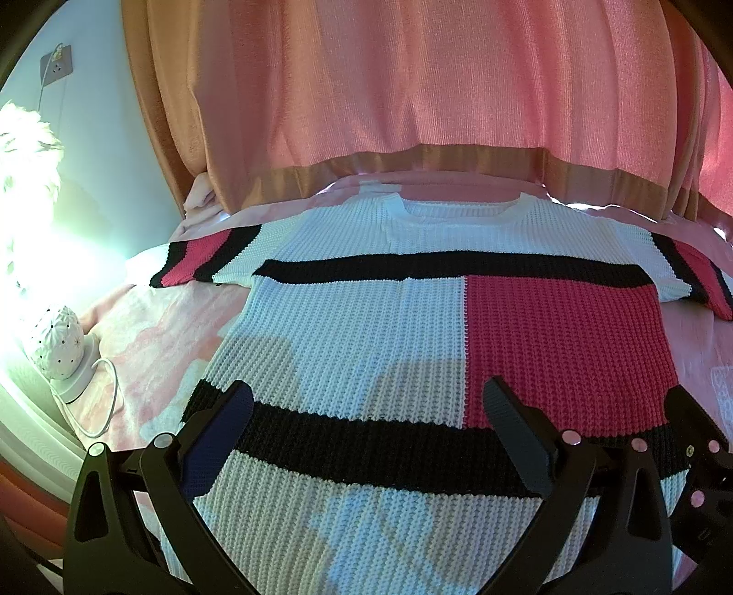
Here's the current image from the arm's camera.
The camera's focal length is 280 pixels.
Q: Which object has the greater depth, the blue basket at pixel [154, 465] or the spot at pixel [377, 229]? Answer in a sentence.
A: There isn't a blue basket in this view.
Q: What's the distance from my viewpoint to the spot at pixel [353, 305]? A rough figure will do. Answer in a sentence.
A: From the viewpoint of this photo, the spot at pixel [353, 305] is 28 cm away.
